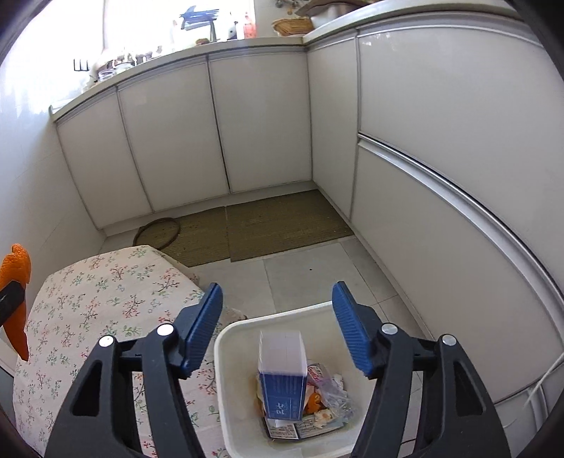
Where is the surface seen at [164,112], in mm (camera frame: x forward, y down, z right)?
(695, -490, -457)

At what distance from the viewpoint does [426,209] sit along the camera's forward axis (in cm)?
36.9

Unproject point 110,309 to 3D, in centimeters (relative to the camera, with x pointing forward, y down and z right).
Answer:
(31.5, 15.2, -33.1)

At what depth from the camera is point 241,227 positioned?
925 millimetres

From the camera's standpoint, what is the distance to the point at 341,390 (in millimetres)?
348

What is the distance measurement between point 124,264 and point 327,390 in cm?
52.7

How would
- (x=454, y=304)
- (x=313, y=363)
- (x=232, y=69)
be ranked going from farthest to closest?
(x=232, y=69), (x=313, y=363), (x=454, y=304)

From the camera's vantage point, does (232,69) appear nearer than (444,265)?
No

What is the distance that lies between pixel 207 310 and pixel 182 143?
896 mm

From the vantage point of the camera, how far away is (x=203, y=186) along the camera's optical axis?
0.945 m

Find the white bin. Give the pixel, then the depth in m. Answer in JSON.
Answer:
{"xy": [232, 387], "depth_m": 0.246}

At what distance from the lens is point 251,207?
3.421 ft

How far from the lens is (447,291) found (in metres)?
0.332

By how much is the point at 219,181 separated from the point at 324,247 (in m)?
0.549

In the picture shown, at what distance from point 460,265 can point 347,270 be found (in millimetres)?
423

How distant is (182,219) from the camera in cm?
101.8

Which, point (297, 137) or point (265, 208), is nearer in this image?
point (297, 137)

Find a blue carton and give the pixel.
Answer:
[282,391]

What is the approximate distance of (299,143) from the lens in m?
0.922
